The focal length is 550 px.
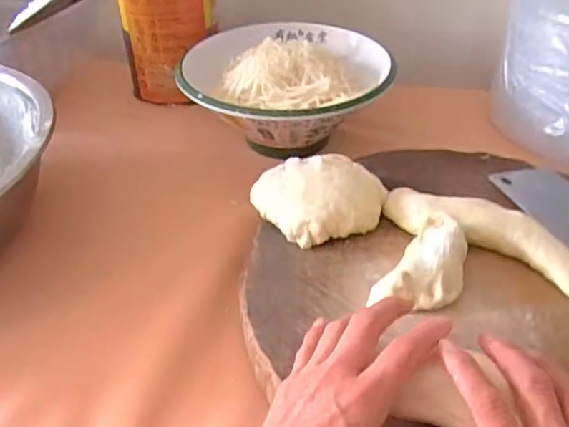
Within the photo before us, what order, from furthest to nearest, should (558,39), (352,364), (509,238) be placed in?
(558,39) → (509,238) → (352,364)

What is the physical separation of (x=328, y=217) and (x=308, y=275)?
0.051 m

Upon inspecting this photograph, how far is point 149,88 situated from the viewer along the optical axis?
28.62 inches

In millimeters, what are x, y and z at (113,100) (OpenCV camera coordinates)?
(-228, -150, 727)

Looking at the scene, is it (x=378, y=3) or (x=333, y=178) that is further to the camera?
(x=378, y=3)

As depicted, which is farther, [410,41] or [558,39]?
[410,41]

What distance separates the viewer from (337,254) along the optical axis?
1.478 feet

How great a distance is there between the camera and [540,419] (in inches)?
11.28

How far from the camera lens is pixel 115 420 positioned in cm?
37.7

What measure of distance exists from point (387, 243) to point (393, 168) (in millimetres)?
112

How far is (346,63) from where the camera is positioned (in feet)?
2.088

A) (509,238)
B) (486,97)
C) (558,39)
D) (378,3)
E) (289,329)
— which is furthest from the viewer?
(378,3)

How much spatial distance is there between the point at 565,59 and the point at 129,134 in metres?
0.476

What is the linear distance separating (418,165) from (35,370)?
389 millimetres

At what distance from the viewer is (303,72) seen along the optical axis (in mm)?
582

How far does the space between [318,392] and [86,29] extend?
0.689 meters

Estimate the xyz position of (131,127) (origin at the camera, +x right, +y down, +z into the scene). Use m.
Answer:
(-0.184, -0.103, 0.654)

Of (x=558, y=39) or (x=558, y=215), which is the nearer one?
(x=558, y=215)

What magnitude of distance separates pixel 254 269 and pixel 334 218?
7.7cm

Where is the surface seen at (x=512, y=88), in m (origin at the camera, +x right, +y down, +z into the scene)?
(0.261, -0.143, 0.624)

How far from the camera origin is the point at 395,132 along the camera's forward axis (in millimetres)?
686

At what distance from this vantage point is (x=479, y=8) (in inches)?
32.00

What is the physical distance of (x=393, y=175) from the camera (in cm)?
53.1
